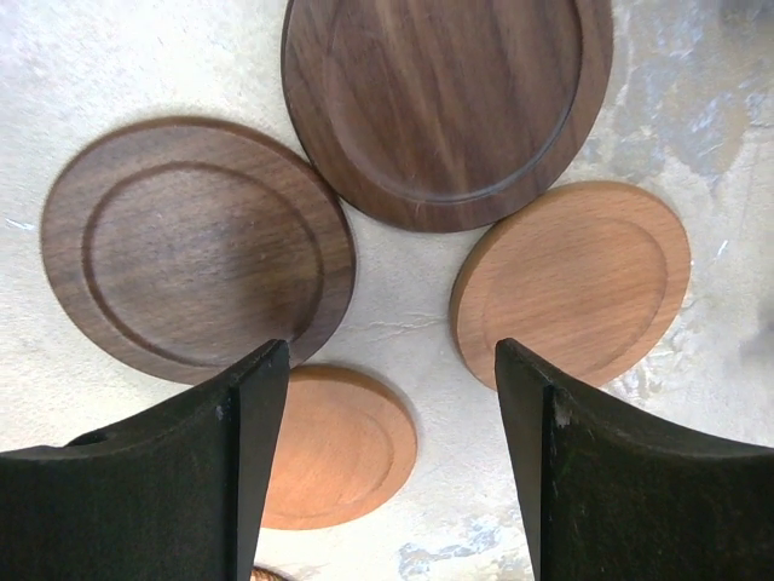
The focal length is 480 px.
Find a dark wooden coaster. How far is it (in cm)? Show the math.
Position in the image: (197, 245)
Opposite edges: (48, 275), (345, 220)
Size in the image = sqrt((345 - 48)^2 + (275 - 220)^2) = 302 px
Physical size ≈ 8.9 cm
Depth = focal length * physical size / size in the image = 480 * 8.9 / 302 = 14.1 cm
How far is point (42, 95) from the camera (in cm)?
11.9
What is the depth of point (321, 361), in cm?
17.6
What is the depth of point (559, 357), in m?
0.185
